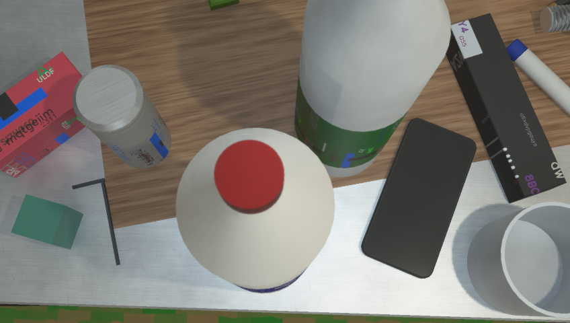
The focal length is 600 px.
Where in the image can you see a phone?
(419, 198)

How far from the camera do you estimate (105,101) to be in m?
0.445

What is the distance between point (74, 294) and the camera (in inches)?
21.39

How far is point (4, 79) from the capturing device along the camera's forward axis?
59.1 centimetres

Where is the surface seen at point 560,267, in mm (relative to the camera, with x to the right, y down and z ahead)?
(255, 98, 551)

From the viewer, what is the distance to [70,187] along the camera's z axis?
22.29 inches

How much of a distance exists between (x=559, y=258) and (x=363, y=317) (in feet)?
2.552

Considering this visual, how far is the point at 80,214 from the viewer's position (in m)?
0.553

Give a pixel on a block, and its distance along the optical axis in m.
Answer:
(47,222), 0.509 m

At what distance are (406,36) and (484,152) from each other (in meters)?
0.298

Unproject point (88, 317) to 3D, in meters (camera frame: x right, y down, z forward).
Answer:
(-0.421, 0.335, 1.278)

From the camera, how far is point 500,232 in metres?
0.487

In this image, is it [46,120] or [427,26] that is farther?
[46,120]

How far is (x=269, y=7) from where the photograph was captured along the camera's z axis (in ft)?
2.007

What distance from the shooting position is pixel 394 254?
547 mm

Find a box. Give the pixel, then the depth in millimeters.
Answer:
(502, 110), 551 millimeters

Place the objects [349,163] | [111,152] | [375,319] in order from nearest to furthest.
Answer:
[349,163] < [111,152] < [375,319]

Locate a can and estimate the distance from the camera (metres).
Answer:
[121, 116], 0.443 metres

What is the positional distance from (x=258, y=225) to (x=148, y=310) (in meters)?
1.083

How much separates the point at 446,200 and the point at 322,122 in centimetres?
19.1

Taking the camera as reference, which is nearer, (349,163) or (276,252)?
(276,252)
